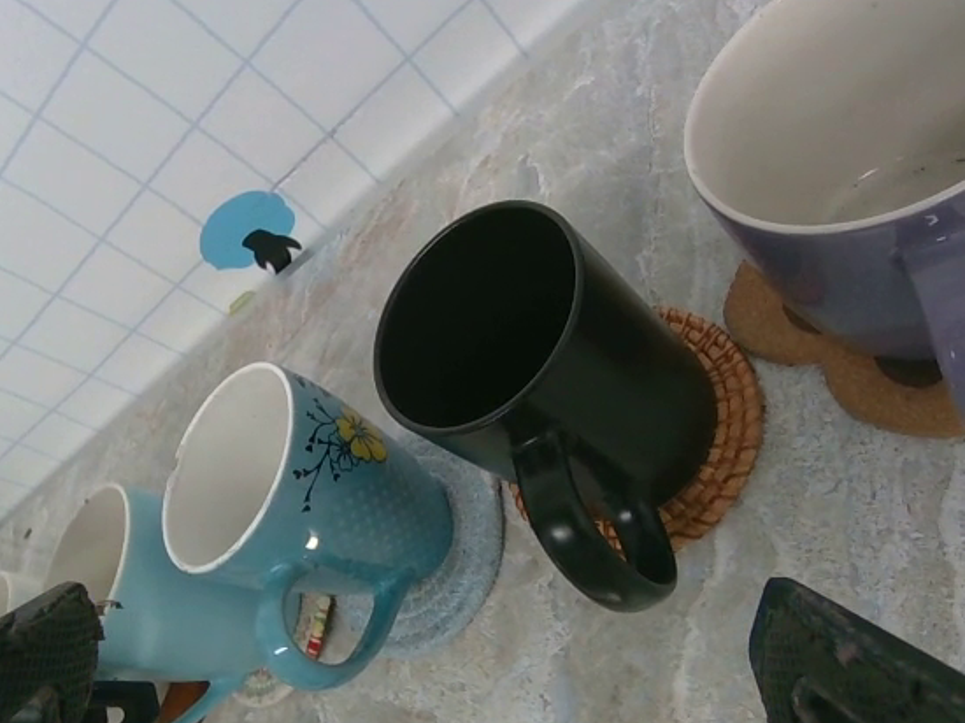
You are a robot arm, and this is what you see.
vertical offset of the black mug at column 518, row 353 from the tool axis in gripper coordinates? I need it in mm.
You'd move 40 mm down.

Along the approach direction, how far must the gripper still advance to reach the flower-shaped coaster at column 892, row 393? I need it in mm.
The flower-shaped coaster at column 892, row 393: 116 mm.

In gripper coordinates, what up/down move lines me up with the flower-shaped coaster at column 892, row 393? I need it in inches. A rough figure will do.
You'd move 1 in down.

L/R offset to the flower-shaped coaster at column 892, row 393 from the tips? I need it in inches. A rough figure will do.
Best guess: 6 in to the right.

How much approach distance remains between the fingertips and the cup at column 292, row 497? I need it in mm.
118 mm along the approach axis.

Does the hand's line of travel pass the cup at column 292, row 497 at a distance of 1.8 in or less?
no

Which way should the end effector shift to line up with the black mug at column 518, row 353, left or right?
Right, judging by the image.

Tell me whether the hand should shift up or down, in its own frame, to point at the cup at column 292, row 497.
Shift down.

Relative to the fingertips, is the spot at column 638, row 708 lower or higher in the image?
The spot at column 638, row 708 is lower in the image.

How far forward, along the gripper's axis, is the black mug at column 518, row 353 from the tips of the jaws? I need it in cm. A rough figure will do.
Still 17 cm.

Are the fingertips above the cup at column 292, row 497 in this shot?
No.

